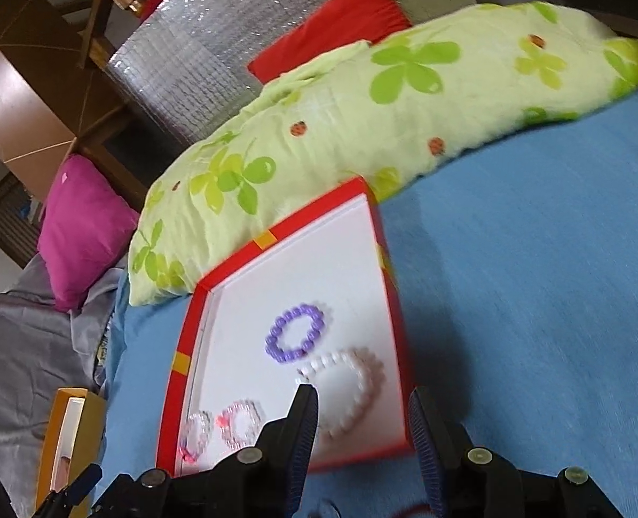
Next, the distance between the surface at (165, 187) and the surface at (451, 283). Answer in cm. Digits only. 50.1
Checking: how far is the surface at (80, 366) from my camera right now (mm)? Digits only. 652
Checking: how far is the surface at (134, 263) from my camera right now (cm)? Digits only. 50.6
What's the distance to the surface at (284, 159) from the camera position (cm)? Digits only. 35.4
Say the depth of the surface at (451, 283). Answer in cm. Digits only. 22.2
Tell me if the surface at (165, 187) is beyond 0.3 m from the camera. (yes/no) yes
